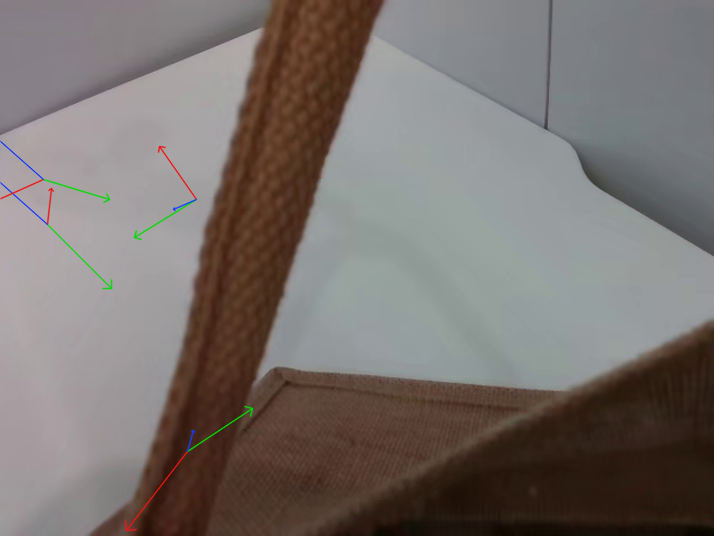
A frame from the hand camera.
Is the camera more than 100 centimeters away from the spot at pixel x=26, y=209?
No.
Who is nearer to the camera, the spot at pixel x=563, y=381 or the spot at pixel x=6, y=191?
The spot at pixel x=563, y=381 is nearer the lens.
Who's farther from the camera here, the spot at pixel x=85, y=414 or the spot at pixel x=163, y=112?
I'd go with the spot at pixel x=163, y=112.
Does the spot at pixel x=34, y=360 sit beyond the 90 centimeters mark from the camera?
No.
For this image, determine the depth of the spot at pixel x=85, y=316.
The depth is 44.5 centimeters.
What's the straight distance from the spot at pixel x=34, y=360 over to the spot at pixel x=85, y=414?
Straight line: 6.7 centimeters.
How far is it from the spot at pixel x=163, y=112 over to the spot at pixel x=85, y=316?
Around 26.2 centimeters, point to point.
